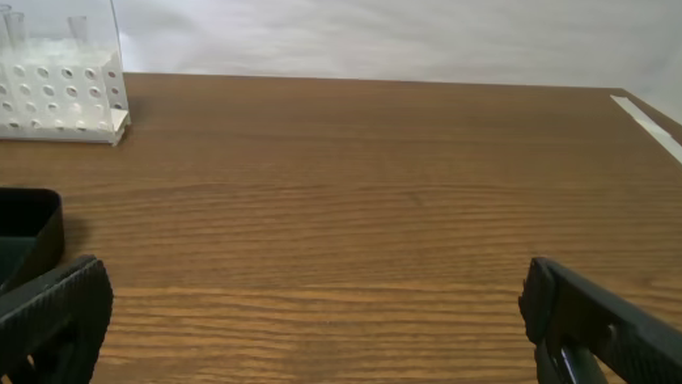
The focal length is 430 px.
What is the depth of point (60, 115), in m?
0.439
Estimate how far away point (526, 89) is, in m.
0.659
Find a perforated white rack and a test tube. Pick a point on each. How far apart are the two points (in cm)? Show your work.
Perforated white rack: pixel (42, 95), depth: about 42.6 cm
Test tube: pixel (16, 17), depth: about 42.7 cm
Offset across the image: about 8.3 cm
Depth offset = 42.7 - 42.6 = 0.1 cm
Total distance = sqrt(offset across the image^2 + depth offset^2) = sqrt(8.3^2 + 0.1^2) = 8.3 cm
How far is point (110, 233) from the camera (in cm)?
34.4
